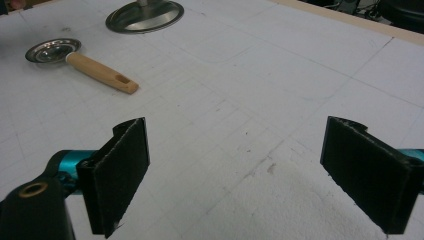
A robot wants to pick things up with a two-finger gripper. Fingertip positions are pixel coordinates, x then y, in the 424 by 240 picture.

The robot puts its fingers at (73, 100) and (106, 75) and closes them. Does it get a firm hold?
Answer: No

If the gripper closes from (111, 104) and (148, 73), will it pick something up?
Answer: No

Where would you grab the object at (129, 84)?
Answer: [[88, 84], [114, 67]]

